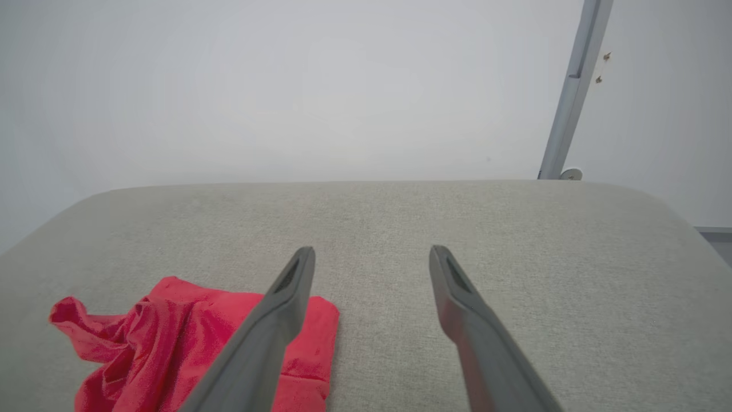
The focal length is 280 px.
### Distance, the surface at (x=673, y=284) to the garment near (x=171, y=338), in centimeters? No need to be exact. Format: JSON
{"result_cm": 44}

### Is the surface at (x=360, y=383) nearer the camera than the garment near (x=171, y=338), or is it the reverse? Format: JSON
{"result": "garment near (x=171, y=338)"}

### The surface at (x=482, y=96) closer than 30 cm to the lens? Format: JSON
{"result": false}

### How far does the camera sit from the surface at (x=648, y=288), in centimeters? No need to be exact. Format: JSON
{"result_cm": 26}

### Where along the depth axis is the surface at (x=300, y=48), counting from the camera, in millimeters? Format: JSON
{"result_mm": 502}

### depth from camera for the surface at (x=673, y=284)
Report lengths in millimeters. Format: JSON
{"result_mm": 261}

